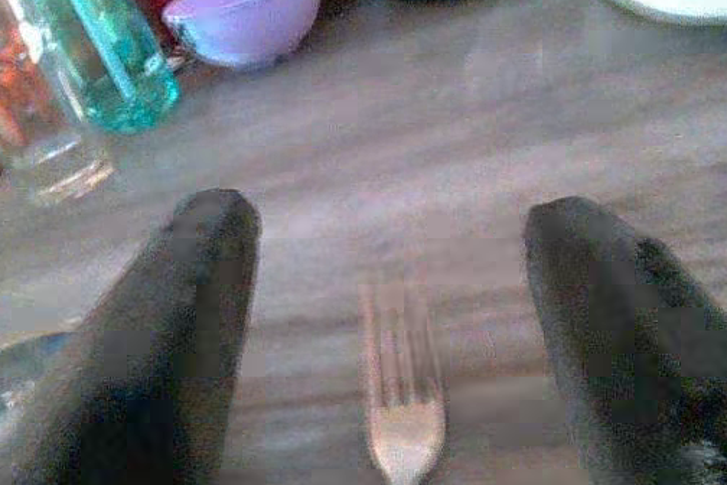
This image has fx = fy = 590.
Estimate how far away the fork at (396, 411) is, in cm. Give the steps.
Actual size ≈ 2.3 cm
Opposite edges: (366, 412), (443, 410)
Size in pixels = √((443 - 366)² + (412 - 410)²) = 77 px
Distance = focal length × actual size / size in pixels = 590 × 2.3 / 77 = 17.6 cm
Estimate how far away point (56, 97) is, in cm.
35.4
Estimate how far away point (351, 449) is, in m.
0.168
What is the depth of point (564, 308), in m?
0.089
